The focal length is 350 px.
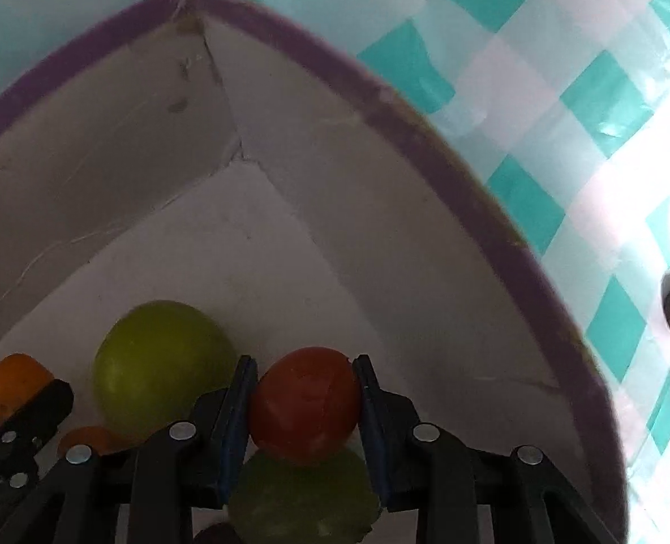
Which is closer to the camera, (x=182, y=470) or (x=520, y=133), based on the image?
(x=182, y=470)

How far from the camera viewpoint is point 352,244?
12.9 cm

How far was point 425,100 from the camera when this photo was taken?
18.0 cm

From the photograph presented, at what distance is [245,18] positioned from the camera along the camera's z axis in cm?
7.7

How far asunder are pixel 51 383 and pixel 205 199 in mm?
118

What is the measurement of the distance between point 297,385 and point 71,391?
113 millimetres

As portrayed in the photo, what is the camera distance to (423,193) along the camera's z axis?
7.6 centimetres

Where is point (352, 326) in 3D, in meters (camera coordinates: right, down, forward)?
(0.008, 0.024, 0.155)

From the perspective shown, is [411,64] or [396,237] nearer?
[396,237]

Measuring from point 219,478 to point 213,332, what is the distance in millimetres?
65

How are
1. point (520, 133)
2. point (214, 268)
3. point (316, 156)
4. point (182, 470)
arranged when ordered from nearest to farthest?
point (182, 470), point (316, 156), point (214, 268), point (520, 133)

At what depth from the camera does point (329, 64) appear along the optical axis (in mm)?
71

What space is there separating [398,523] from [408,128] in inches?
6.68

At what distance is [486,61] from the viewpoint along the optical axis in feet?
0.569

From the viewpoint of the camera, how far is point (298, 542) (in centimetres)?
8.7

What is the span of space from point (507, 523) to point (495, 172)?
0.603ft

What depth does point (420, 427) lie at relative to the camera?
0.078m

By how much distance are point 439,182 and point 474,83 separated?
0.163 metres

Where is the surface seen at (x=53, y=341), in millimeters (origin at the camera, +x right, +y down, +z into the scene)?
(-158, 39, 146)

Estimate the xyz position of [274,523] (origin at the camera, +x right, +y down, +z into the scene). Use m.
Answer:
(-0.017, 0.080, 0.089)

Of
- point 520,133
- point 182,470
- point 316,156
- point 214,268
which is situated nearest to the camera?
point 182,470

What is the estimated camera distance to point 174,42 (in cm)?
8.8
